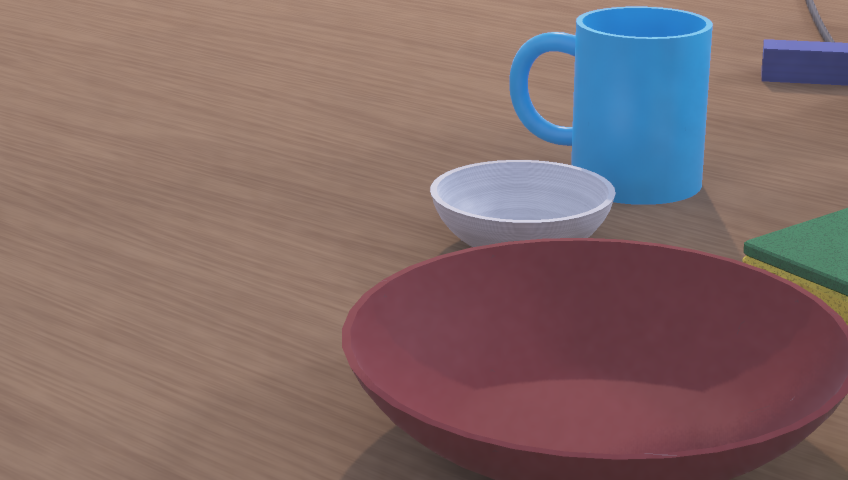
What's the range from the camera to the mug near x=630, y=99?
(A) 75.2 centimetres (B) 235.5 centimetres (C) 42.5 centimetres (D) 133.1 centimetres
(A) 75.2 centimetres
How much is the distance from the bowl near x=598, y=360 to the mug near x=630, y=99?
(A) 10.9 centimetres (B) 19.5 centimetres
(B) 19.5 centimetres
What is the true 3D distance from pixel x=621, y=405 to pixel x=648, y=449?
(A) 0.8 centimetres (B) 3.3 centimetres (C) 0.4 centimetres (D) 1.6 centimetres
(B) 3.3 centimetres
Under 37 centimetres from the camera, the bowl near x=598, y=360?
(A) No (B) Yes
(A) No
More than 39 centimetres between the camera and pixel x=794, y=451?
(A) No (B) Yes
(B) Yes
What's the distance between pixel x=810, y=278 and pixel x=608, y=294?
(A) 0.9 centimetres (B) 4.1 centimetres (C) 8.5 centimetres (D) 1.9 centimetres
(C) 8.5 centimetres
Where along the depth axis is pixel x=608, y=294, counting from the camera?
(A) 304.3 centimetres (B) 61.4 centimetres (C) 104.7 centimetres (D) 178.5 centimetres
(B) 61.4 centimetres
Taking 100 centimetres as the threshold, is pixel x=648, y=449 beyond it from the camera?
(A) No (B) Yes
(A) No
